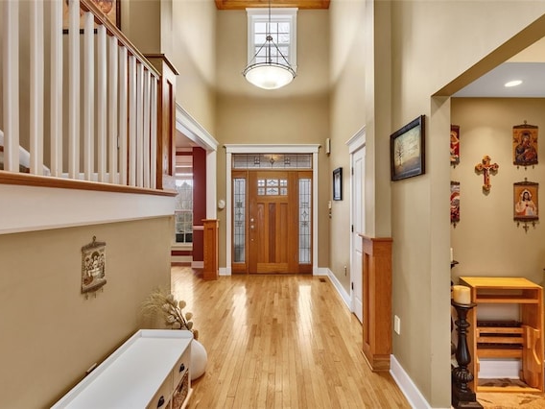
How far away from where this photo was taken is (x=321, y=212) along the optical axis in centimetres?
572

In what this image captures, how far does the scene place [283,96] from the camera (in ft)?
18.8

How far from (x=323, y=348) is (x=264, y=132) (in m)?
4.20

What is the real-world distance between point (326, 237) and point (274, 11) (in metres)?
4.67

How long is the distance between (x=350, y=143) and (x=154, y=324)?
3106 mm

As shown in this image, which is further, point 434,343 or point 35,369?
point 434,343

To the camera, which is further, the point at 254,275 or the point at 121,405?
the point at 254,275

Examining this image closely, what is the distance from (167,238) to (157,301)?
54 cm

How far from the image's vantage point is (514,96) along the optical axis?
2.49m

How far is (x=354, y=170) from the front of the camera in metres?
3.78

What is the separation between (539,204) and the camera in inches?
98.3

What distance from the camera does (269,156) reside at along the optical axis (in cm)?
579

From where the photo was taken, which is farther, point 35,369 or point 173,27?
point 173,27

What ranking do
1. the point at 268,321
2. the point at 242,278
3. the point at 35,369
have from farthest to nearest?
the point at 242,278 > the point at 268,321 > the point at 35,369

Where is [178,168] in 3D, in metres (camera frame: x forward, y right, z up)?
(6.83, -2.24, 0.86)

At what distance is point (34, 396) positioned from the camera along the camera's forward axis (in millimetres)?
1119

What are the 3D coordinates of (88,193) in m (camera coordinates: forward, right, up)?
(1.36, -0.87, 0.05)

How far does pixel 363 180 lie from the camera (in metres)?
3.39

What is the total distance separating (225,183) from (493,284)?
455 centimetres

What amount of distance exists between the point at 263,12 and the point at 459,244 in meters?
5.60

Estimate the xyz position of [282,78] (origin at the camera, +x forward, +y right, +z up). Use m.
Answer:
(4.35, 0.16, 1.95)

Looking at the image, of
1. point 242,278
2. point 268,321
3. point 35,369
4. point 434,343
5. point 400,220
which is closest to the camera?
point 35,369

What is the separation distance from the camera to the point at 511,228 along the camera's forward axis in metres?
2.53
